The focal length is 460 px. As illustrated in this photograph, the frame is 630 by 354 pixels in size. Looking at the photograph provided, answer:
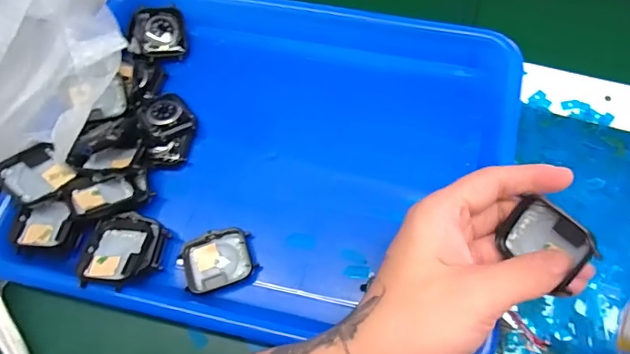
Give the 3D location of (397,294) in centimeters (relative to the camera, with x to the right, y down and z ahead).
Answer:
(3.7, 5.2, 20.3)

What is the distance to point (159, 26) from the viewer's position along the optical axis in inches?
14.91

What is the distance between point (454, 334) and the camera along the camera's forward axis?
0.191 metres

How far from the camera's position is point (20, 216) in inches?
12.70

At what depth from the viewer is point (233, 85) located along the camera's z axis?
0.381 m

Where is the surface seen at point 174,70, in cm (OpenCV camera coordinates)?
(-11.2, -8.6, 37.9)

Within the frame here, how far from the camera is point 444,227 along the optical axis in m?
0.218

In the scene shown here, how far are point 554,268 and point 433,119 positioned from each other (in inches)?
6.59

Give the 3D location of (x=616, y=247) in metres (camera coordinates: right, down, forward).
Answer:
(0.203, 0.047, 0.297)

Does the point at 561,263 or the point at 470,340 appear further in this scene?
the point at 561,263

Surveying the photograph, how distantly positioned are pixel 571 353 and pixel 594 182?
0.391ft

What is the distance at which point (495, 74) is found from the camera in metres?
0.335

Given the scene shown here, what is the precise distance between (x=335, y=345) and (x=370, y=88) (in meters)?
0.229

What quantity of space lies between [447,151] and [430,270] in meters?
0.159

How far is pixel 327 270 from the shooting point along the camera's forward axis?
1.039 feet

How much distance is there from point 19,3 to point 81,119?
7.9cm

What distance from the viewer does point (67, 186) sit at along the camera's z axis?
32.8cm

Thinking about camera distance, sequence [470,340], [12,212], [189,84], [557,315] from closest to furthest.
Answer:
[470,340] < [557,315] < [12,212] < [189,84]

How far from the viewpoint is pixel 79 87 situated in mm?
349

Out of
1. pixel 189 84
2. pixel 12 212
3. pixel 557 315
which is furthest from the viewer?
pixel 189 84

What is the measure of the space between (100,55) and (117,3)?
65 millimetres

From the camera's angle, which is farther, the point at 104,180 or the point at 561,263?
the point at 104,180

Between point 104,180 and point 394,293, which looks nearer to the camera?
point 394,293
